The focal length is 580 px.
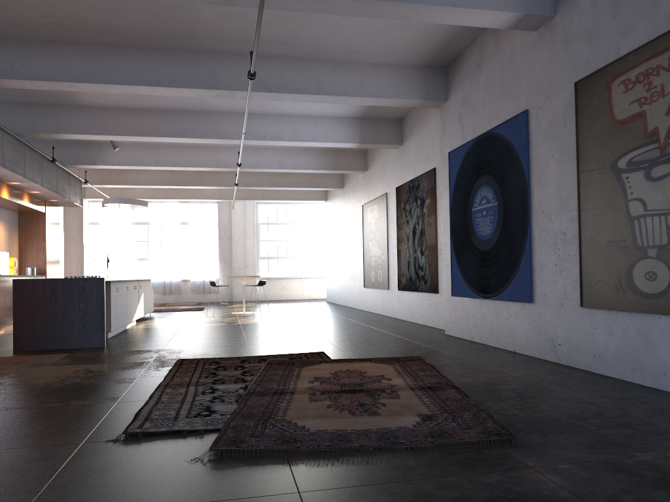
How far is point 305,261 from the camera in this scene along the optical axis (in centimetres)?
2271

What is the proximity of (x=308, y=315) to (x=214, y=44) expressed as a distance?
23.5 ft

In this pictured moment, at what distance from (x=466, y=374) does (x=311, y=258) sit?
17.8 m

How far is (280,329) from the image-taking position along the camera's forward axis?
9999mm

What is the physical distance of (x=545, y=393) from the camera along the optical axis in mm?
4387

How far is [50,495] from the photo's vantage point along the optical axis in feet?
8.25

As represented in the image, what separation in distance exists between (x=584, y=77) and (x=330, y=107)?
19.5 ft

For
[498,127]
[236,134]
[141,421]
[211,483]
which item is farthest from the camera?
[236,134]

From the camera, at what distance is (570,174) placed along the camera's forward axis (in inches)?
219

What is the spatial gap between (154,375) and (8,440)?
216cm

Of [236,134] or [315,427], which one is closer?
[315,427]

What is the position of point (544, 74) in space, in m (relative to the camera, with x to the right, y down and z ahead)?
(1.91, -1.96, 5.98)

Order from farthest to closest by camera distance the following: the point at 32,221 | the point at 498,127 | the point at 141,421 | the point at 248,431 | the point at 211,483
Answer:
the point at 32,221, the point at 498,127, the point at 141,421, the point at 248,431, the point at 211,483

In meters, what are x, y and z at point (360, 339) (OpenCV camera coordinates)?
(0.02, 1.08, 8.26)

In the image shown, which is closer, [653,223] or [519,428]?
[519,428]

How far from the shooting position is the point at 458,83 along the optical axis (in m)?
8.17

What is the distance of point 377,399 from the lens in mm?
4170

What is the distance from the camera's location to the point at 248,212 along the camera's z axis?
2197 centimetres

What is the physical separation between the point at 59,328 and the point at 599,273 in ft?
22.3

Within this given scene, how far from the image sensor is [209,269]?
21569mm

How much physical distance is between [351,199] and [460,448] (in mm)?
13378

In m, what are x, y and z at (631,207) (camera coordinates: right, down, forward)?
(2.21, -0.46, 4.73)

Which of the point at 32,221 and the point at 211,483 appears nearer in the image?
the point at 211,483
